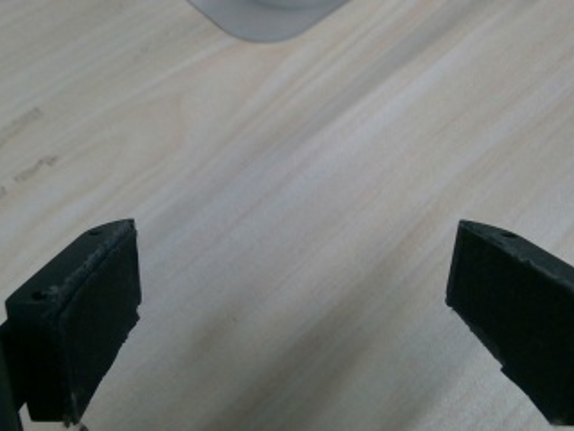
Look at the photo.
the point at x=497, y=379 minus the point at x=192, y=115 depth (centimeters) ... -4
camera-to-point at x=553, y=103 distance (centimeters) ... 17
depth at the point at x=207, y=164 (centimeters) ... 16
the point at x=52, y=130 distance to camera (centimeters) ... 16
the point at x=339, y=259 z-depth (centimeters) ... 14
